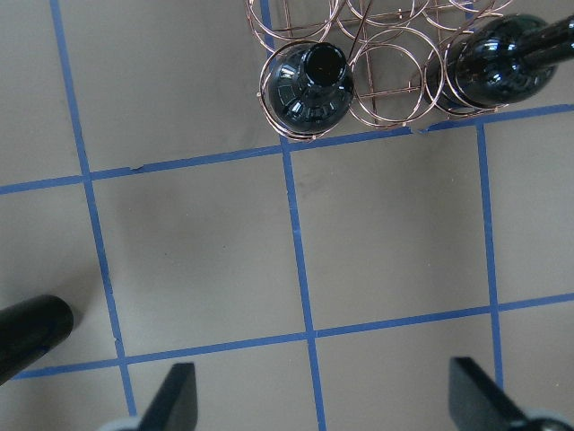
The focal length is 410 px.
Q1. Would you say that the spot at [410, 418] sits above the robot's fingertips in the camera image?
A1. No.

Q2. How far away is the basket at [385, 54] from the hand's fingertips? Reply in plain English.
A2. Looks like 427 millimeters.

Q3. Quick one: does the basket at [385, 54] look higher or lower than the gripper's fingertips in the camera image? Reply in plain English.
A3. The basket at [385, 54] is higher in the camera image.

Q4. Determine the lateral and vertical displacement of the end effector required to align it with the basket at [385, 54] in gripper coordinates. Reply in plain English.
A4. Shift 101 millimeters to the right and 218 millimeters up.

